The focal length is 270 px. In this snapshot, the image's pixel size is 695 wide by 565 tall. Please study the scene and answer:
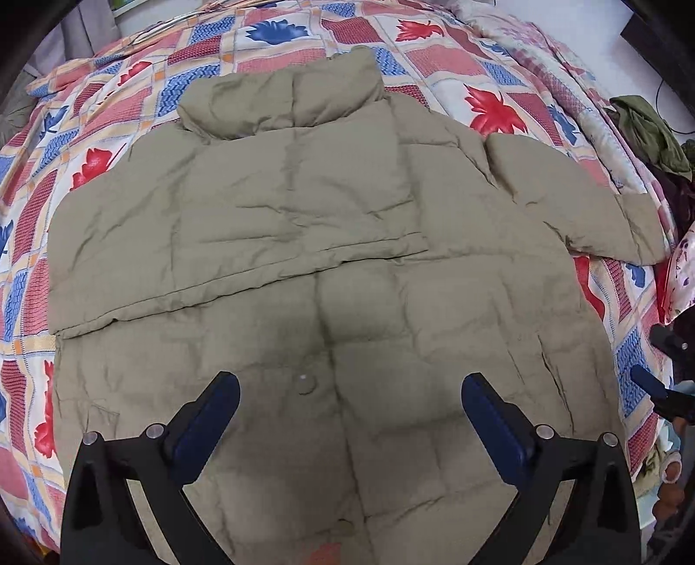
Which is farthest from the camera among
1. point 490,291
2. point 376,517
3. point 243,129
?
point 243,129

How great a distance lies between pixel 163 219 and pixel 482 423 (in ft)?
0.811

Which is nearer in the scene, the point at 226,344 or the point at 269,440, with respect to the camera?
the point at 269,440

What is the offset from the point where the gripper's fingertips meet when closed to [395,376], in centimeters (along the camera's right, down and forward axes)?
(3.0, 1.6, 3.8)

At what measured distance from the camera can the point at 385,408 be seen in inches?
6.29

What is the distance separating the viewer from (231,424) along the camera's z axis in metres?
0.144

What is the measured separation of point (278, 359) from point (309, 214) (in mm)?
108

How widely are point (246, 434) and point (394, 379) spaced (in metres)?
0.100

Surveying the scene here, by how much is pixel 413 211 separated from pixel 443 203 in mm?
30

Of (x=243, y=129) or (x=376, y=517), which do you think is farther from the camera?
(x=243, y=129)

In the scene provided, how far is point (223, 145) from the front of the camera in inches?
8.03

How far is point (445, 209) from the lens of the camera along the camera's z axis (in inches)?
8.39

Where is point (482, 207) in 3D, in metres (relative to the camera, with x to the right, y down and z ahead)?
(0.120, -0.082, 0.215)

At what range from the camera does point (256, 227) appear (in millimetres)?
185

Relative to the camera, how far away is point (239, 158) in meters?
0.198

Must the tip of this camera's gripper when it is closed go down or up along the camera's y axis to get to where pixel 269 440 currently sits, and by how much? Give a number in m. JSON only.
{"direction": "down", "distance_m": 0.052}

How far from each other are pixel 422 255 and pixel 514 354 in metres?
0.109

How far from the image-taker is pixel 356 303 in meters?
0.185

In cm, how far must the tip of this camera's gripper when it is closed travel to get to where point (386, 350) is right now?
5.2

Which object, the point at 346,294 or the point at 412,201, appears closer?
the point at 346,294

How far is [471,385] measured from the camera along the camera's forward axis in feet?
0.327

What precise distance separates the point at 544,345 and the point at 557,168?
0.233m

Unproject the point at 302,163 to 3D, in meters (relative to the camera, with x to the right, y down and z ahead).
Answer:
(-0.040, -0.113, 0.202)

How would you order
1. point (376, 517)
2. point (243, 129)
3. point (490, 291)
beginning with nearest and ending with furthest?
point (376, 517) → point (490, 291) → point (243, 129)

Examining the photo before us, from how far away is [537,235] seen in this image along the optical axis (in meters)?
0.205

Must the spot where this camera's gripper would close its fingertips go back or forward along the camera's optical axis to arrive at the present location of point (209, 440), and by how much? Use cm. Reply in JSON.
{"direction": "back", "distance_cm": 5.5}

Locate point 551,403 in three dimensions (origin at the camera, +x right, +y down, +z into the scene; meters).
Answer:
(0.169, 0.088, 0.168)
